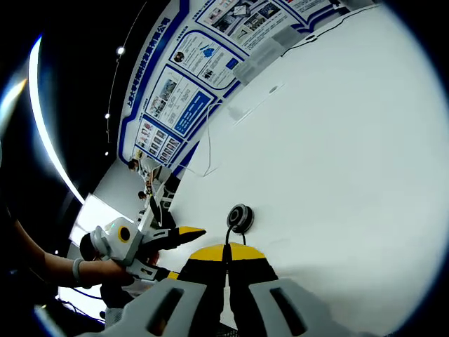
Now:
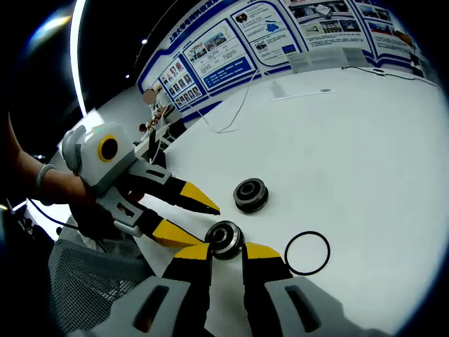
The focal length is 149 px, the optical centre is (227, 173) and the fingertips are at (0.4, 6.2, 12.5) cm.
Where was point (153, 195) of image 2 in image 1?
[164, 249]
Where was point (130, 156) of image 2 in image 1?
[139, 234]
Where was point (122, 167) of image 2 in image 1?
[137, 242]
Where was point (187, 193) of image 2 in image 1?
[183, 231]
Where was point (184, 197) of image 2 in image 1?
[182, 235]
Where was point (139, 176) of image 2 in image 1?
[151, 241]
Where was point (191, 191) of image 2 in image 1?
[185, 229]
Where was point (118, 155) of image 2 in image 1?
[132, 235]
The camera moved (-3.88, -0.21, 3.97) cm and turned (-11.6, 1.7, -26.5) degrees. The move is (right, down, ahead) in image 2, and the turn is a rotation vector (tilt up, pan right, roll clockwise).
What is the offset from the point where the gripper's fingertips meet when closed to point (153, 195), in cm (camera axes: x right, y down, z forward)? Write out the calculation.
In image 1: (164, 249)
Lens distortion: too large to triangulate
Estimated depth ≈ 16.4 cm
Right of the camera ≈ -8.9 cm
Down from the camera ≈ 2.7 cm
Offset = (right, down, depth) − fingertips = (-8.9, 2.7, 16.4) − (0.4, 6.2, 12.5) = (-9.3, -3.5, 3.9) cm
Would closing now pinch that exact spot? no
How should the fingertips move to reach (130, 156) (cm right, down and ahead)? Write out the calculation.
In image 1: (139, 234)
Lens distortion: too large to triangulate
Estimated depth ≈ 15.1 cm
Right of the camera ≈ -11.7 cm
Down from the camera ≈ -2.1 cm
Offset = (right, down, depth) − fingertips = (-11.7, -2.1, 15.1) − (0.4, 6.2, 12.5) = (-12.1, -8.3, 2.6) cm
Would closing now pinch that exact spot? no
